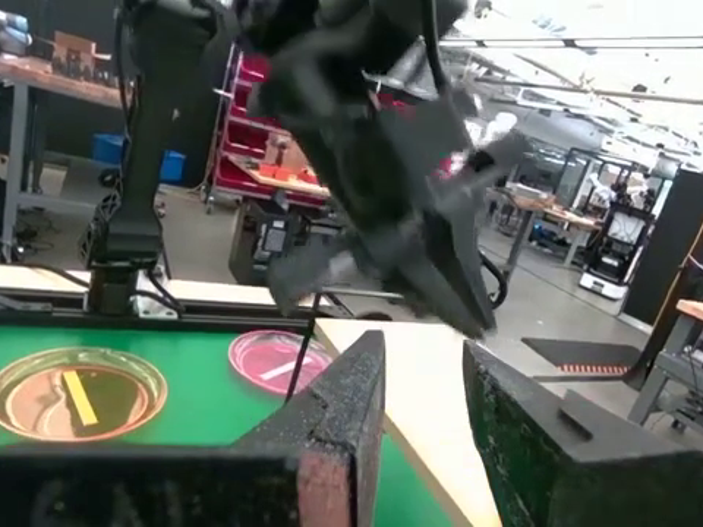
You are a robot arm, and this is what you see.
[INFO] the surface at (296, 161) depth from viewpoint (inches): 128.5
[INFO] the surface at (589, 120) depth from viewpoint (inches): 205.2
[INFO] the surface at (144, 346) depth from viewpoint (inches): 23.9
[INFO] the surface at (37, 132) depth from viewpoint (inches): 97.8
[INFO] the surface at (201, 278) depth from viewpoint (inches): 112.5
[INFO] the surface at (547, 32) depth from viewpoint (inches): 189.5
